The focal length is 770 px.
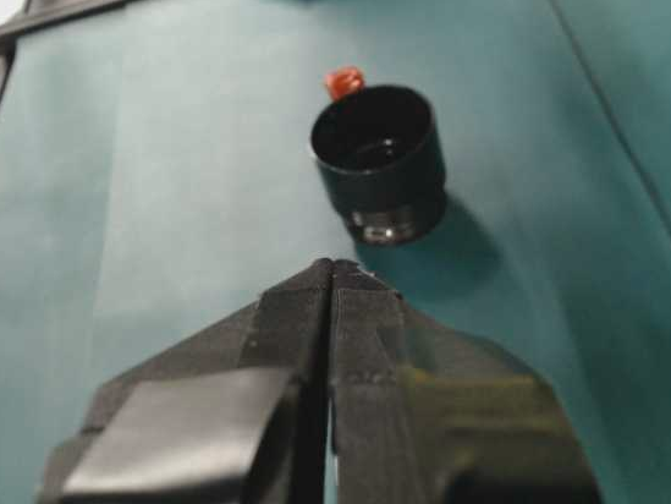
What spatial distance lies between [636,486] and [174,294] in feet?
0.933

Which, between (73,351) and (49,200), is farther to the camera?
(49,200)

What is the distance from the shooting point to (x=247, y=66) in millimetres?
616

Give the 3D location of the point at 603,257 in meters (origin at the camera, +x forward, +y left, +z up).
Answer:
(0.406, -0.144, -0.003)

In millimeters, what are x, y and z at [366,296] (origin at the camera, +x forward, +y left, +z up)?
(102, -4, -6)

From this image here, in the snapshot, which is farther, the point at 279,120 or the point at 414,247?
the point at 279,120

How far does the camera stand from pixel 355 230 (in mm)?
443

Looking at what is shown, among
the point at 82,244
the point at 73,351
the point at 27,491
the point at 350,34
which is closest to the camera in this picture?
the point at 27,491

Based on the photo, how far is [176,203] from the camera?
52.8cm

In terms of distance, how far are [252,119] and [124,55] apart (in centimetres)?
18.2

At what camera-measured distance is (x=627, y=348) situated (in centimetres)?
36.7

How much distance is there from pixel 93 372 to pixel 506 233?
25.2cm

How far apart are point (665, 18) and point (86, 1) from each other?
531 mm

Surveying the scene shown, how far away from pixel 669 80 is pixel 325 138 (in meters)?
0.229

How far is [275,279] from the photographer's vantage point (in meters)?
0.457

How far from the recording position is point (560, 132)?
0.477m

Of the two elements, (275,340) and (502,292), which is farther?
(502,292)

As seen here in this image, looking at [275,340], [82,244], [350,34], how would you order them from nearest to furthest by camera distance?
1. [275,340]
2. [82,244]
3. [350,34]

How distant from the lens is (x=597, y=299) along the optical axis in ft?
1.279

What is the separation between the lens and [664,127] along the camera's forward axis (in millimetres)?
457

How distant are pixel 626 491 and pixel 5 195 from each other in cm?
48.4

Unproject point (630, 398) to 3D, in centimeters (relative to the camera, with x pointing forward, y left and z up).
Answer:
(34.9, -13.8, -6.8)

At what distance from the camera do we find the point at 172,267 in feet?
1.602
